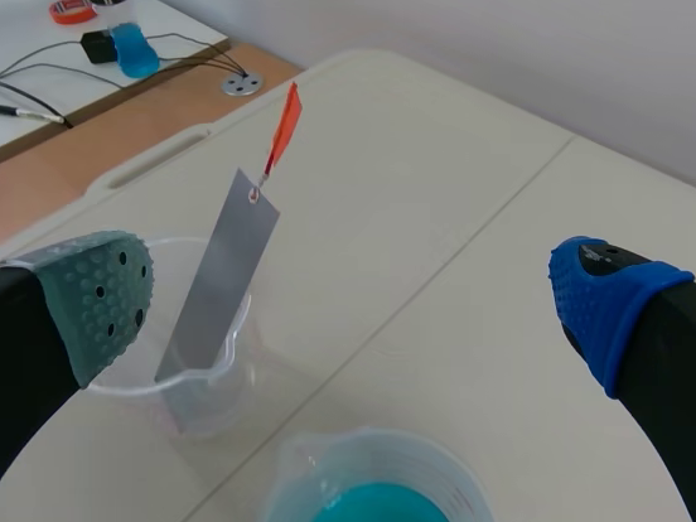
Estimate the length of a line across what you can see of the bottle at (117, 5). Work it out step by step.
Real size ≈ 6.0 cm
Opposite edges: (99, 14), (131, 0)
Apparent size = √((131 - 99)² + (14 - 0)²) = 35 px
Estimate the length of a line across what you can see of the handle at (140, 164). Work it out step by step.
Real size ≈ 12.6 cm
Opposite edges: (86, 195), (209, 126)
Apparent size = √((209 - 86)² + (195 - 126)²) = 141 px
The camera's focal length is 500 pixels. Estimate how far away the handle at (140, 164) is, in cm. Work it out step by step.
Depth = focal length · real size / apparent size = 500 · 12.6 / 141 = 44.7 cm
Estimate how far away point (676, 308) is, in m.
0.079
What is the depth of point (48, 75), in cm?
89.9
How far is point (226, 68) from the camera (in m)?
0.930
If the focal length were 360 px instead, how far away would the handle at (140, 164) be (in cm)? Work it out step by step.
Depth = focal length · real size / apparent size = 360 · 12.6 / 141 = 32.2 cm
